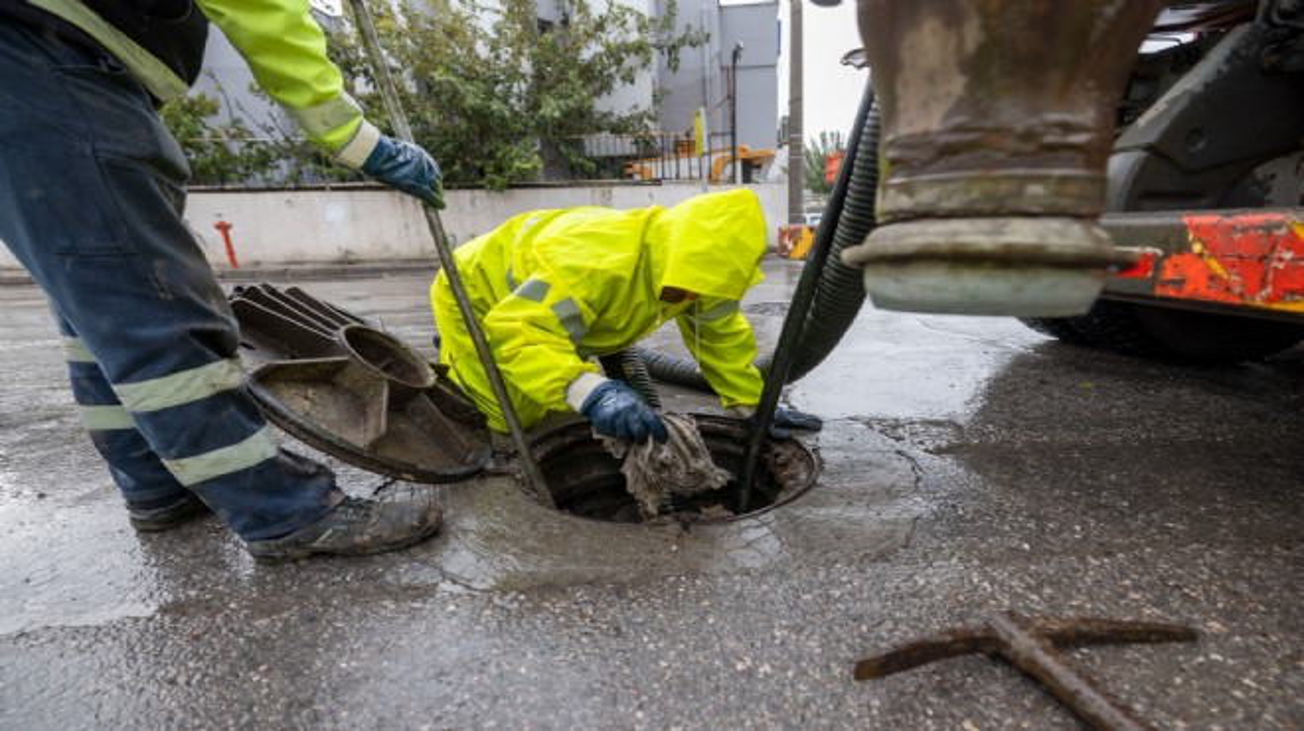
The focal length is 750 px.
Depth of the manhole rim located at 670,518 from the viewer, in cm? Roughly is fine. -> 153
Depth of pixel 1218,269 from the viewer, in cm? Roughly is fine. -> 120
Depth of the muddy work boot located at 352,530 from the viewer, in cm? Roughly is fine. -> 123
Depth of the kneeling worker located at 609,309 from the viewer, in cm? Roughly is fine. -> 152
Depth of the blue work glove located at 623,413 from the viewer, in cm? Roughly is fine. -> 135
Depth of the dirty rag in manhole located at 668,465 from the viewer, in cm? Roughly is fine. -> 141
